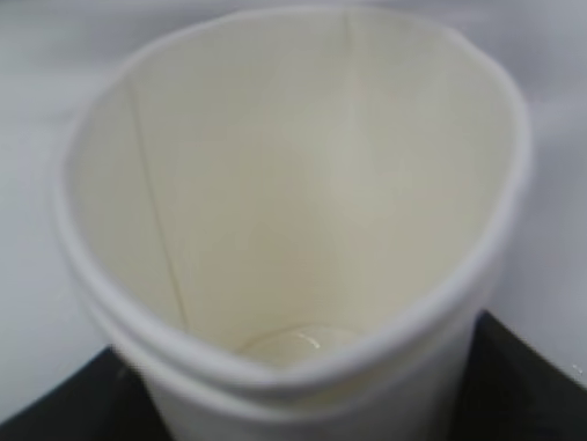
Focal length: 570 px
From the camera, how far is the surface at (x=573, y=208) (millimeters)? 211 mm
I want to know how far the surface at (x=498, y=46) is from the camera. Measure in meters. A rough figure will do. 0.29 m
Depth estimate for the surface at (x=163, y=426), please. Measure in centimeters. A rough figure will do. 10 cm
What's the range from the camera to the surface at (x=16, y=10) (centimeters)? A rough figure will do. 36 cm
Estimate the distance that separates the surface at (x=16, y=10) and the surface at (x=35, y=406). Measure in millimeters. 344 mm
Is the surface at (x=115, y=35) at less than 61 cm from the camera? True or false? true
